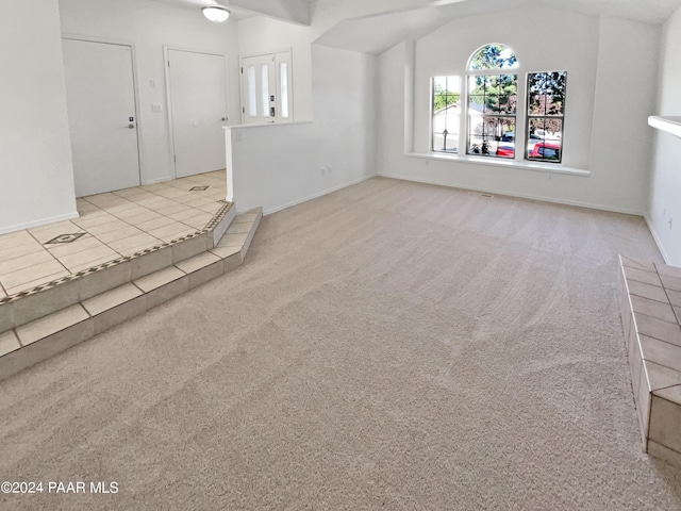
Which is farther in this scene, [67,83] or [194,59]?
[194,59]

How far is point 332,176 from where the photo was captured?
7.38 metres

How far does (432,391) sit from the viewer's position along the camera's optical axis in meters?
2.38

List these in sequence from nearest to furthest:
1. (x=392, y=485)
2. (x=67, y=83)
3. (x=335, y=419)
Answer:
(x=392, y=485) < (x=335, y=419) < (x=67, y=83)

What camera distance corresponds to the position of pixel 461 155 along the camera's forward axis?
7.80 meters

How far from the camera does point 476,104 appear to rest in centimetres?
753

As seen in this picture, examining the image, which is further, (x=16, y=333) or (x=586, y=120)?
(x=586, y=120)

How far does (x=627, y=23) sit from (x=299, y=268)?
5077mm

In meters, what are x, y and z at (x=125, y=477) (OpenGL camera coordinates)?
(-0.89, -0.91, -1.83)

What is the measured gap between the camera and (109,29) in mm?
5699

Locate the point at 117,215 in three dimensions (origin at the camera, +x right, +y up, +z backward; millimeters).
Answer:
(-2393, 428, -4777)

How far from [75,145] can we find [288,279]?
373 cm

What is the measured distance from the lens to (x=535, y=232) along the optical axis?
5164 millimetres

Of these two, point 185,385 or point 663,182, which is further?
point 663,182

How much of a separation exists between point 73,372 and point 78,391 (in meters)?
0.22

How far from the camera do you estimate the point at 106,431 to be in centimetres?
209

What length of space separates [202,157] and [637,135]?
6255 mm

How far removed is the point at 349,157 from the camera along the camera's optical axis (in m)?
7.75

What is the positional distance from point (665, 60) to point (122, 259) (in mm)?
5874

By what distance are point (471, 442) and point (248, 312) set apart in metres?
1.84

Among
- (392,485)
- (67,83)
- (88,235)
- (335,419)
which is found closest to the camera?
(392,485)

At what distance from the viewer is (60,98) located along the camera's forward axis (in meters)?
4.37

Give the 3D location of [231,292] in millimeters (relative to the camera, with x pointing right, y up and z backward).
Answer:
(-889, -299, -3627)
